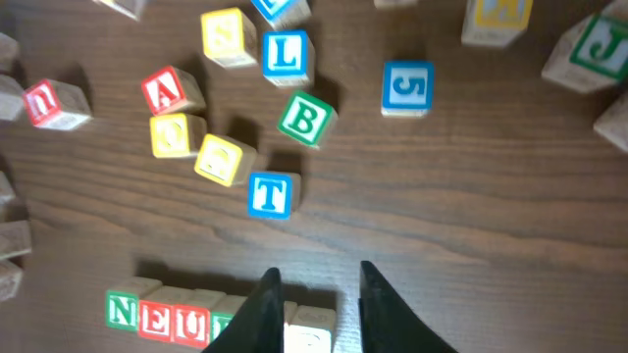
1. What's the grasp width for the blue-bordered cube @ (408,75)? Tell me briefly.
Looks like 3.1 centimeters.
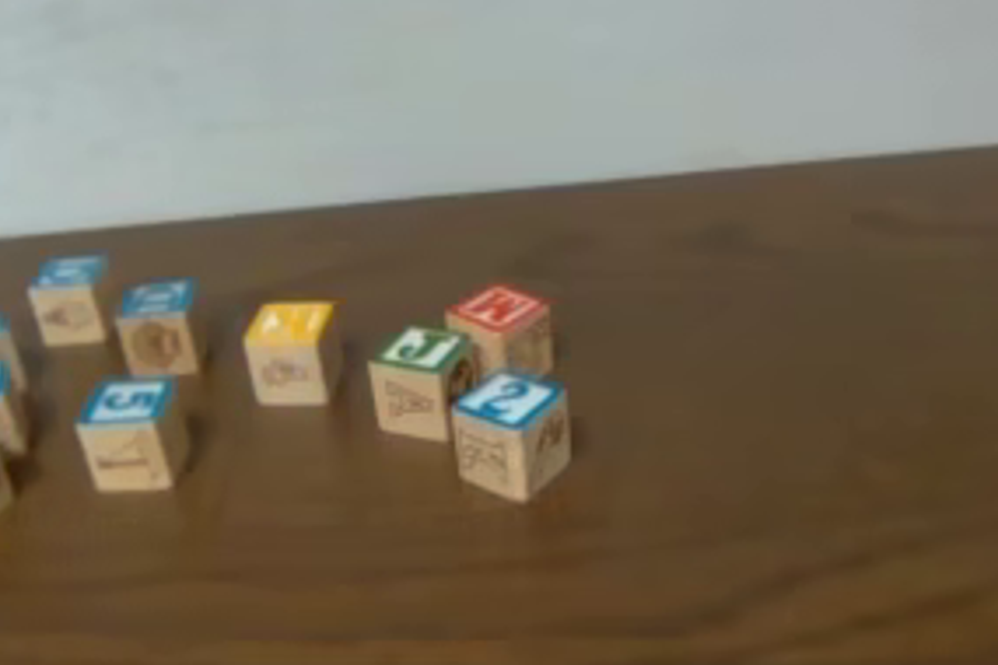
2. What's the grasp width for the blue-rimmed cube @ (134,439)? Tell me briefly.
Looks like 3.8 centimeters.
